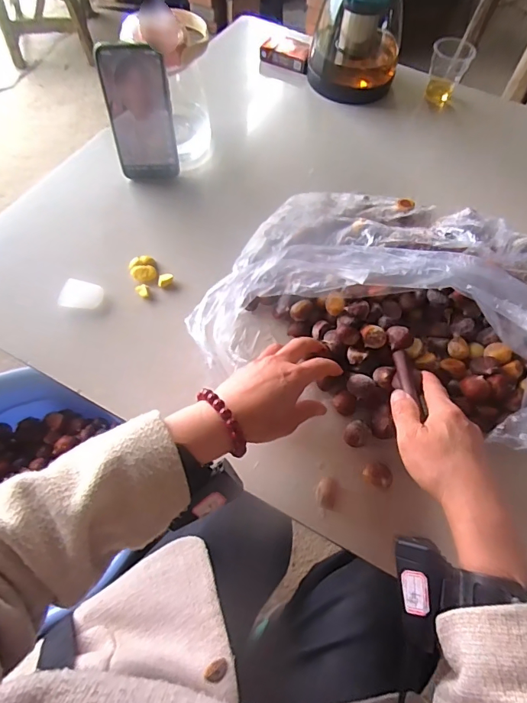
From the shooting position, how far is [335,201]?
1.804 ft

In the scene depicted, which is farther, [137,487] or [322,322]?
[322,322]

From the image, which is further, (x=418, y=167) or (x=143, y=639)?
(x=418, y=167)

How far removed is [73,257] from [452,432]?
47.7 centimetres

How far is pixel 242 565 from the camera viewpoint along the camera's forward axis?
22.41 inches

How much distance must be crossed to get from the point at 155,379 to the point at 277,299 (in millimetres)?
169

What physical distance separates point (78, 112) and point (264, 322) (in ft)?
5.289

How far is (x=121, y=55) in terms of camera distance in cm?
49.4

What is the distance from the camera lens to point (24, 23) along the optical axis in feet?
5.522

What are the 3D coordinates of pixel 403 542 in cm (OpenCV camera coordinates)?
(10.6, 14.4, 32.5)

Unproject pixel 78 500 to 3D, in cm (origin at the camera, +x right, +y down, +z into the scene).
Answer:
(-12.5, 10.0, 29.1)

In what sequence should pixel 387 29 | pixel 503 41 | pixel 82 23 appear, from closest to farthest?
pixel 387 29 → pixel 82 23 → pixel 503 41

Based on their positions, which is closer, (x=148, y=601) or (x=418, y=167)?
(x=148, y=601)

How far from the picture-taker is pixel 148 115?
0.551m

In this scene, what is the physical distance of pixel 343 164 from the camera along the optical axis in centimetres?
67.8

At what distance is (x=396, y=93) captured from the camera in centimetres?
75.5

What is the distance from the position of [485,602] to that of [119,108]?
620 mm

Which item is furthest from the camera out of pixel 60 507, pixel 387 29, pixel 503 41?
pixel 503 41

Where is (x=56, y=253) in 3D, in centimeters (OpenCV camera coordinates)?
(-26.5, -12.6, 55.2)

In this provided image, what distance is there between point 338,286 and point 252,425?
198mm

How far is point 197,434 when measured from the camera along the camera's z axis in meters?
0.339

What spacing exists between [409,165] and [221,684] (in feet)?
2.349

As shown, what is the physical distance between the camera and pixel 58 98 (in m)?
1.648
